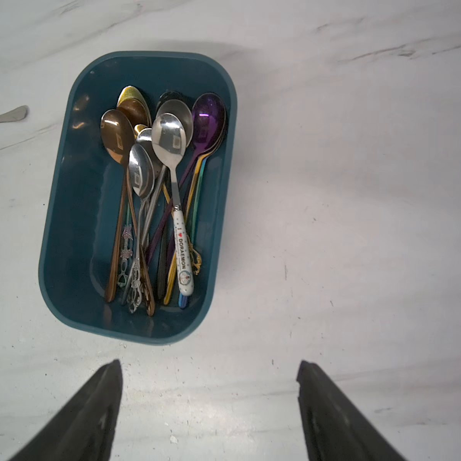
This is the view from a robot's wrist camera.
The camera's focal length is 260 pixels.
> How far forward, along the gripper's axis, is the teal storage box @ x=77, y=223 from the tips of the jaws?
roughly 0.182 m
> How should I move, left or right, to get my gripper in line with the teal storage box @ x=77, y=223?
left
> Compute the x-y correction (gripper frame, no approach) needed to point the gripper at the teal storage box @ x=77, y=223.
left: 0.140 m, down: 0.027 m
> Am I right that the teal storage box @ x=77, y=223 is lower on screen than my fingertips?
no
